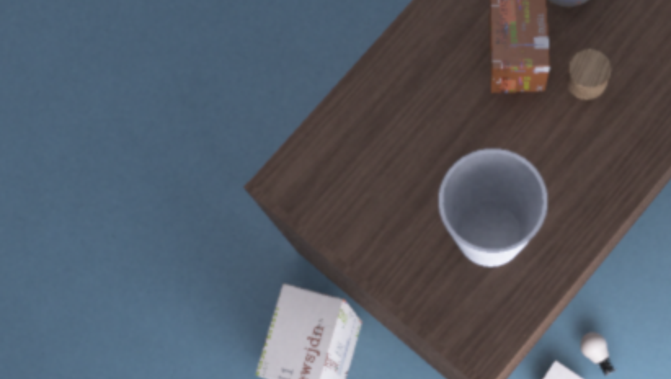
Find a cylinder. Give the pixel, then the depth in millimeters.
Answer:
[588,74], 843 millimeters

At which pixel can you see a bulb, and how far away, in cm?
(596, 352), 105.4 cm

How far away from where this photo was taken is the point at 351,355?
111.1 centimetres

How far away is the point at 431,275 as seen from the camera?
84.2cm

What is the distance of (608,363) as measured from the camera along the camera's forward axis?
1057 millimetres

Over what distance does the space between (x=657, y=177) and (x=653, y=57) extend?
0.113 metres

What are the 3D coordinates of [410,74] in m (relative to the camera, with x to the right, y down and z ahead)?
(0.070, -0.107, 0.896)

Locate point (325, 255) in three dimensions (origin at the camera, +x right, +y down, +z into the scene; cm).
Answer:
(-0.9, 5.9, 85.9)

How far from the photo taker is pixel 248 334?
1.140m

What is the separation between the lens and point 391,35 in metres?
0.909

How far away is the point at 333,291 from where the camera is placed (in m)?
1.140

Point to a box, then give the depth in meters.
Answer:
(518, 43), 0.828 meters

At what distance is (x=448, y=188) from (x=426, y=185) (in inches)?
4.22

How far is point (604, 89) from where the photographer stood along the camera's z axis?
2.840 ft

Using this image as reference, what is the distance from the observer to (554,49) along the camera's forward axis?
34.77 inches
